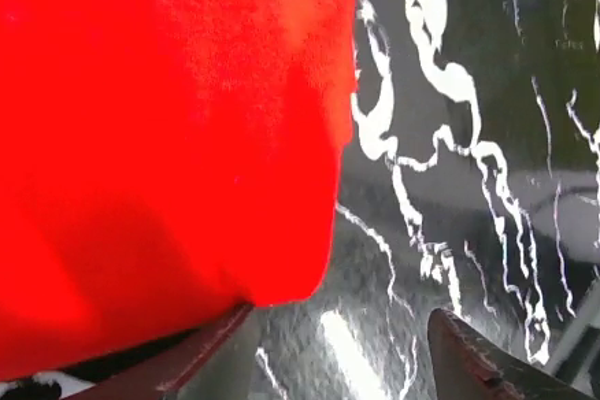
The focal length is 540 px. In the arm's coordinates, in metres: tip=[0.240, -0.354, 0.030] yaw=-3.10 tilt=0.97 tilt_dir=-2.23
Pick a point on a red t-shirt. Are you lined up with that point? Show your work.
Red t-shirt: at (113, 115)
Spot straight below the gripper: (290, 309)
Gap right in the picture: about -0.054 m
Gap up in the picture: about 0.054 m
Picture right, in the arm's axes = (cos(yaw), sin(yaw)) = (cos(-3.10), sin(-3.10)) = (-0.999, -0.042)
Picture up, in the arm's axes = (-sin(yaw), cos(yaw)) = (0.042, -0.999)
Move = gap right * picture right + gap up * picture up = -0.054 * (-0.999, -0.042) + 0.054 * (0.042, -0.999) = (0.056, -0.052) m
Target = tip + move = (0.240, -0.354) + (0.056, -0.052) = (0.296, -0.406) m
Distance to move = sqrt(0.056^2 + (-0.052)^2) = 0.076 m
Lined up (within 0.02 m)? 0.076 >= 0.02, so no
